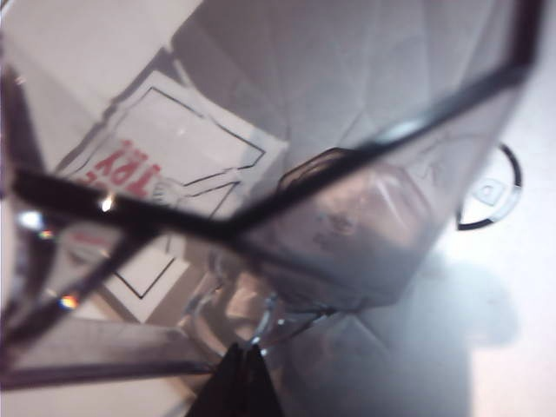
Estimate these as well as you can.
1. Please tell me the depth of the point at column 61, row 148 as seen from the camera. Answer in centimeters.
The distance from the camera to the point at column 61, row 148 is 22.6 cm.
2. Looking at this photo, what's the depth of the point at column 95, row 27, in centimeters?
In camera coordinates, the point at column 95, row 27 has a depth of 26.9 cm.
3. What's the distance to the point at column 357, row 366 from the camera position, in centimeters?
The point at column 357, row 366 is at a depth of 12.5 cm.
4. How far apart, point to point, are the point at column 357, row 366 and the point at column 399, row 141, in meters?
The distance of the point at column 357, row 366 from the point at column 399, row 141 is about 0.082 m.
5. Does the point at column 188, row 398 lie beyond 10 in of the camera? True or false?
false
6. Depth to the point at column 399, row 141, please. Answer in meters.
The point at column 399, row 141 has a depth from the camera of 0.150 m.
